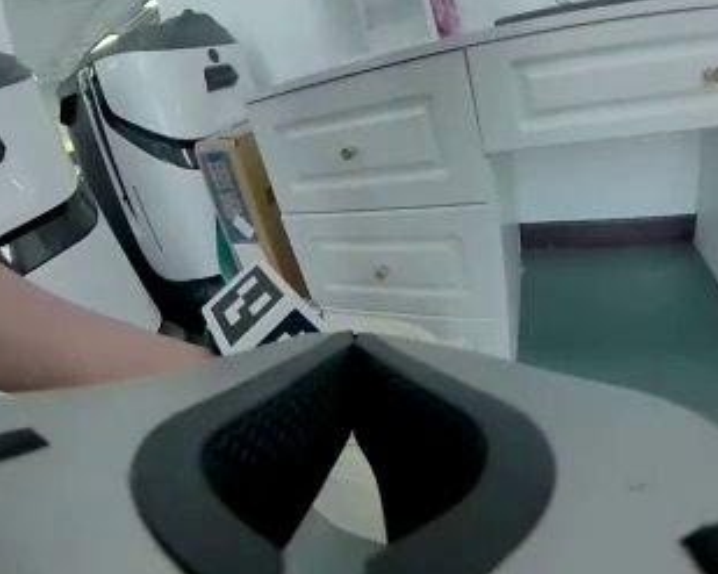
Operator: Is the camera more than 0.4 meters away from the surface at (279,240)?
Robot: yes
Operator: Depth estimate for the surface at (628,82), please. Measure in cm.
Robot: 31.9 centimeters
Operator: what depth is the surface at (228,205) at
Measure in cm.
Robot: 84.0 centimeters
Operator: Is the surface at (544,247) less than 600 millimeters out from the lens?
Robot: no
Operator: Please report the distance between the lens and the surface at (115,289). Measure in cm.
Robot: 84.8 centimeters
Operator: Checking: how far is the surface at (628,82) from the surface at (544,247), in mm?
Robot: 1014 millimeters
